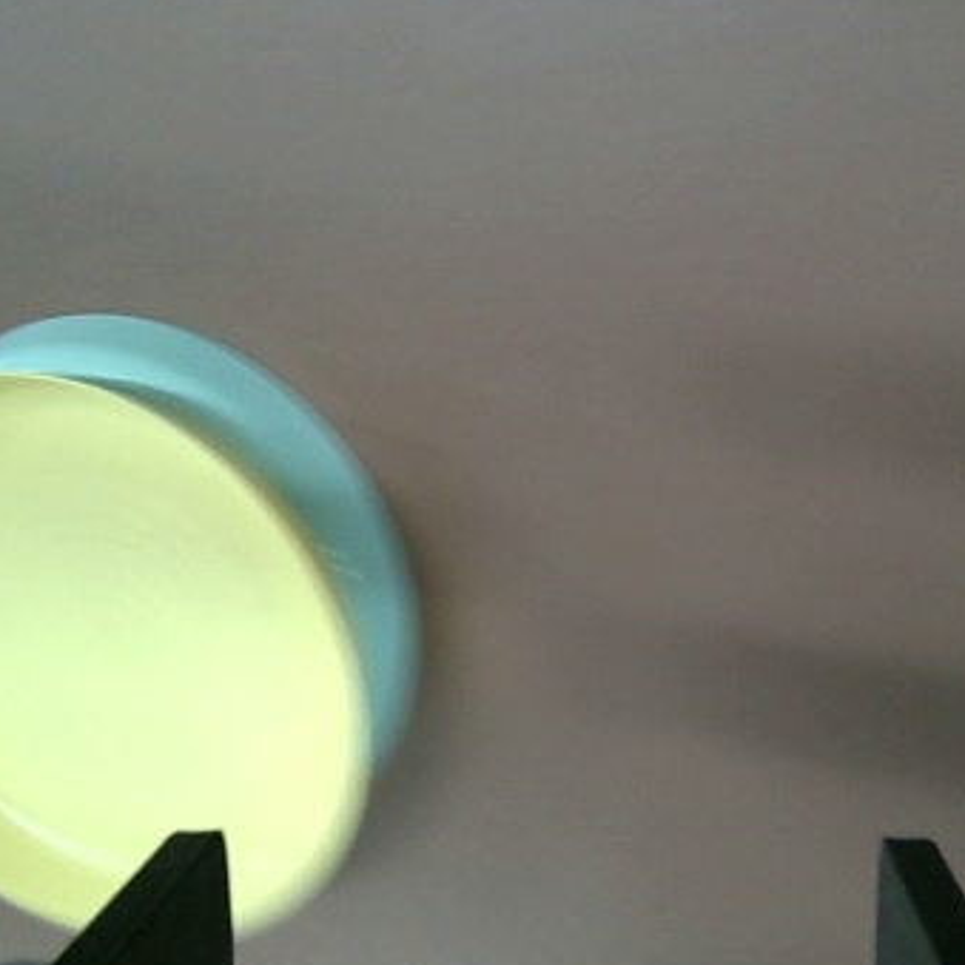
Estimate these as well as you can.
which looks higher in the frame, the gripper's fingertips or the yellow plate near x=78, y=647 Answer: In the frame, the yellow plate near x=78, y=647 appears higher than the gripper's fingertips.
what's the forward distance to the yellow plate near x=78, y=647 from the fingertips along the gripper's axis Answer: About 17.8 centimetres.
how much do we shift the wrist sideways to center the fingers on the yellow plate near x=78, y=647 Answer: I'd say 16.2 centimetres left.
